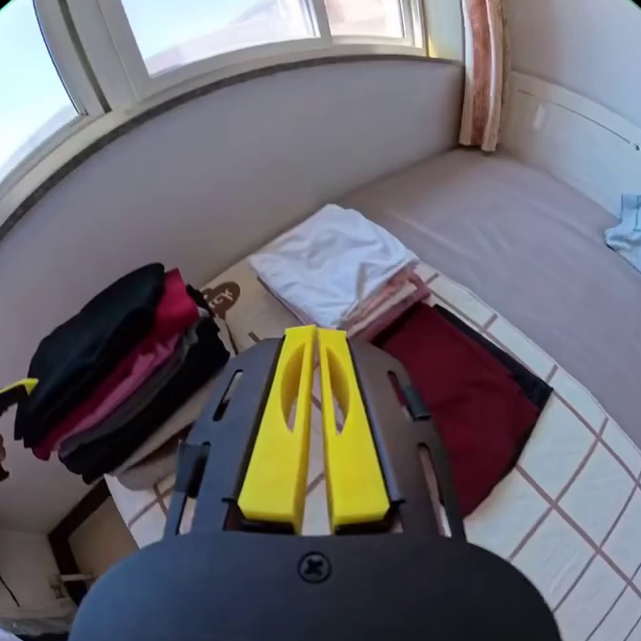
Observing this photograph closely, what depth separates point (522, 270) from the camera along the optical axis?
638mm

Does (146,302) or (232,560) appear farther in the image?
(146,302)

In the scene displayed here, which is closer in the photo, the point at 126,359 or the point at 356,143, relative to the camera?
the point at 126,359

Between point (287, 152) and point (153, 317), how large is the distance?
0.668 meters

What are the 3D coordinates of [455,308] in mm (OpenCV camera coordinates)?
(311, -37, 581)

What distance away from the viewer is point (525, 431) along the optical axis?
381 mm

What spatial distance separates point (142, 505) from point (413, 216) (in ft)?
3.577

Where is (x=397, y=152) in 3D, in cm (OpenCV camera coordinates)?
(31.3, -71.3, 99.8)

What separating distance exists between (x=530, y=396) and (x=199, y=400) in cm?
61.3

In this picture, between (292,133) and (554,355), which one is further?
(292,133)

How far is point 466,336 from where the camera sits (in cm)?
51.5

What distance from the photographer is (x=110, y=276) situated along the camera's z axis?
559 millimetres

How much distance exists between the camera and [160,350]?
1.033 feet

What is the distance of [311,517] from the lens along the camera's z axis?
0.362m

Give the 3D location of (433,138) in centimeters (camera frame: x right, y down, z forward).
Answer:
(52.5, -88.3, 107.4)

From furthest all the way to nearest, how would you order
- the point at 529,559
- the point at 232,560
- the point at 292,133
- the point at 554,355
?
the point at 292,133 → the point at 554,355 → the point at 529,559 → the point at 232,560

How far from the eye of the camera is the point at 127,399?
310 mm

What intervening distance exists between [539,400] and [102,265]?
1.018 metres

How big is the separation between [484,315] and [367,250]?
31.1 cm

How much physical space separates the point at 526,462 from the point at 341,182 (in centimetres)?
98.6

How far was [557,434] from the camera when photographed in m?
0.368

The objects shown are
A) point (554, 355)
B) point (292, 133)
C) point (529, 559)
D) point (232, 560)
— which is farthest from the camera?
point (292, 133)

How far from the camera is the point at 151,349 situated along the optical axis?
1.011 ft
